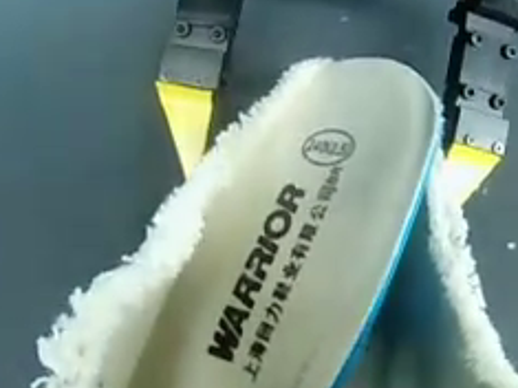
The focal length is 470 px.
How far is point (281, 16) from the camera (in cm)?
20.4
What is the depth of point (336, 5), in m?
0.211
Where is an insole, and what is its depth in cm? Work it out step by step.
Pixel: (272, 303)
Opposite edges: (199, 242), (373, 313)
Span in pixels = sqrt((373 - 199)^2 + (313 - 242)^2) = 188 px
Actual span: about 5.0 cm
Depth = focal length * actual span / span in pixels = 470 * 5.0 / 188 = 12.5 cm
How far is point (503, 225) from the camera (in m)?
0.185
